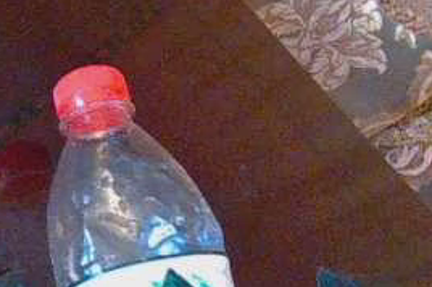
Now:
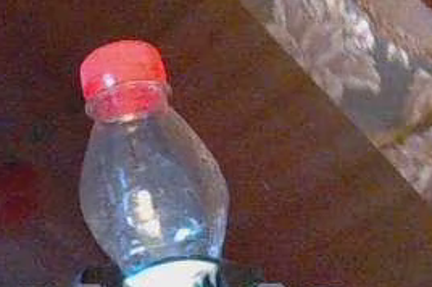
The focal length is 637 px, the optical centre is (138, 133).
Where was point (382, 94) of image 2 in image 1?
[389, 74]
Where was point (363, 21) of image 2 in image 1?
[372, 2]
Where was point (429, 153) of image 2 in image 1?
out of view
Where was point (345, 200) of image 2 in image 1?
[324, 180]
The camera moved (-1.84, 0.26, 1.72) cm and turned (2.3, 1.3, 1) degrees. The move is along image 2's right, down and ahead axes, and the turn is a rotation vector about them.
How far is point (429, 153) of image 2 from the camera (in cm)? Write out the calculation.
Same point in image 1: out of view, so can't triangulate
Depth ≈ 137.1 cm
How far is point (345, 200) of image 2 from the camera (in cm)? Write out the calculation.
Same point in image 1: (324, 180)
Lens distortion: small
With the camera's turn undone = (324, 180) rotated by (-2.3, -1.3, -1) degrees = (310, 202)
Parallax in x = 310 − 345 = -35 px
Pixels from centre = 310 − 138 = 172 px
Depth = (focal length × move right − pixels from centre × move ahead) / parallax = (637 × (-1.84) − 172 × 1.72) / (-35) = (-1172.08 − 295.84) / (-35) = -1467.92 / (-35) = 41.9 cm
